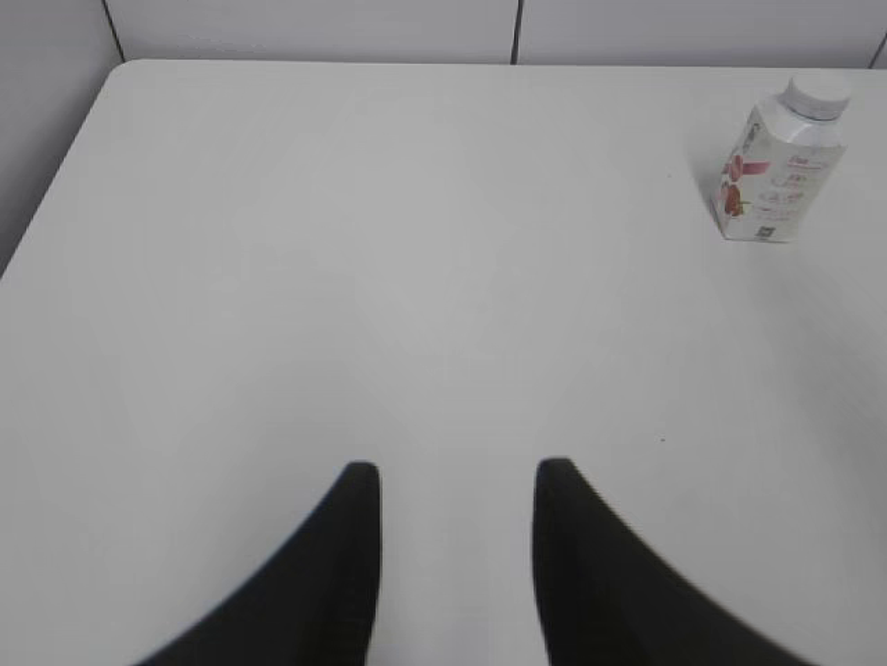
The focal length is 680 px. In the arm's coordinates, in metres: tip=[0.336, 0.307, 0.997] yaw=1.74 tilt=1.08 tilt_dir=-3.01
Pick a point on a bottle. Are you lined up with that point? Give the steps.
Bottle: at (776, 169)
Spot straight below the gripper: below the picture
Offset right in the picture: about 0.221 m
Offset up in the picture: about 0.312 m
Picture right, in the arm's axes = (cos(yaw), sin(yaw)) = (cos(1.74), sin(1.74)) = (-0.168, 0.986)
Picture up, in the arm's axes = (-sin(yaw), cos(yaw)) = (-0.986, -0.168)
Move = offset right * picture right + offset up * picture up = 0.221 * (-0.168, 0.986) + 0.312 * (-0.986, -0.168) = (-0.345, 0.165) m
New position = tip + move = (0.336, 0.307) + (-0.345, 0.165) = (-0.009, 0.472) m
Length of the move = sqrt((-0.345)^2 + 0.165^2) = 0.382 m
Lined up (within 0.02 m)? 0.382 >= 0.02, so no
